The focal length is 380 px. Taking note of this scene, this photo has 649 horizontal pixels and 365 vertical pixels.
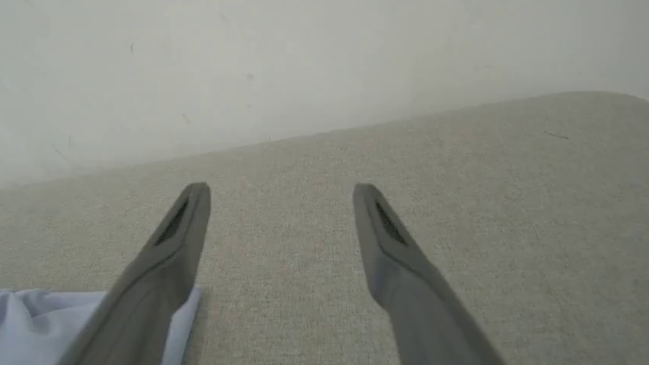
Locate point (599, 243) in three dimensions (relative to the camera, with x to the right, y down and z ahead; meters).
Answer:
(0.183, 0.040, 0.274)

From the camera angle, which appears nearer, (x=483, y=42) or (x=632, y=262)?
(x=632, y=262)

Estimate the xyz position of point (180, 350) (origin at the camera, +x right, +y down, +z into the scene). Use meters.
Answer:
(-0.094, 0.109, 0.248)

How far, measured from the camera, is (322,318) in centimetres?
25.8

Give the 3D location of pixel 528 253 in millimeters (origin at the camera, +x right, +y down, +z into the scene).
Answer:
(136, 47, 275)

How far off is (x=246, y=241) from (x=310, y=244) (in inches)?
2.19

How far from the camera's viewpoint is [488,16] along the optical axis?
1.586ft

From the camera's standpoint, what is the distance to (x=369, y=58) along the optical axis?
0.521 m

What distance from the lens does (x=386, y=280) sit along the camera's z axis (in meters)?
0.087

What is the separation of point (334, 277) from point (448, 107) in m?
0.384

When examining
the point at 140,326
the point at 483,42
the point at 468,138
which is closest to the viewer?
the point at 140,326

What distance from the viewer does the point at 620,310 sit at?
238 mm

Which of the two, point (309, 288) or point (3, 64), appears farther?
point (3, 64)

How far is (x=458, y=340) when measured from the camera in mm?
69

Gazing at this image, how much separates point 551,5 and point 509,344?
16.97 inches

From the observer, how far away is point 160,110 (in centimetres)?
58.0

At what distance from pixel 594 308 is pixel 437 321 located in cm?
22.2

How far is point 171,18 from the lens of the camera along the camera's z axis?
18.88 inches

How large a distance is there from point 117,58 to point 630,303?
24.09 inches

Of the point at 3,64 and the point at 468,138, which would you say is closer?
the point at 468,138

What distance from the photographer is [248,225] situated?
336 mm

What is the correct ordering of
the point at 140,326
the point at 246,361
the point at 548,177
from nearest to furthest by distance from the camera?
the point at 140,326, the point at 246,361, the point at 548,177

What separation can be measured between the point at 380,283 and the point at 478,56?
20.13 inches
